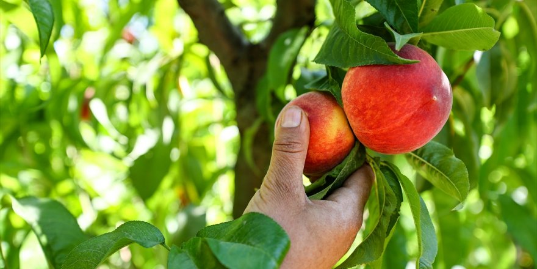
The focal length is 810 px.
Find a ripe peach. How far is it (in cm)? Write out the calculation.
Pixel: (397, 102)
Opposite edges: (348, 120), (448, 84)
Span in the image = √((448 − 348)² + (120 − 84)²) = 106 px
Physical span ≈ 6.9 cm
Distance from the camera = focal length × physical span ÷ span in the image = 810 × 6.9 ÷ 106 = 52.7 cm
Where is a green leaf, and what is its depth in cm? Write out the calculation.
Pixel: (462, 29)
Opposite edges: (423, 29), (499, 32)
Span in the image = √((499 − 423)² + (32 − 29)²) = 76 px
Physical span ≈ 5.1 cm
Distance from the camera = focal length × physical span ÷ span in the image = 810 × 5.1 ÷ 76 = 54.4 cm
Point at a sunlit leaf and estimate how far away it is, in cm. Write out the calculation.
Pixel: (284, 58)
Opposite edges: (273, 90), (295, 29)
Span in the image = √((295 − 273)² + (90 − 29)²) = 65 px
Physical span ≈ 5.7 cm
Distance from the camera = focal length × physical span ÷ span in the image = 810 × 5.7 ÷ 65 = 71.0 cm
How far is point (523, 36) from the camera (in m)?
0.747
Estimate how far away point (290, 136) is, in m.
0.529
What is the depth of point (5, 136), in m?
0.971
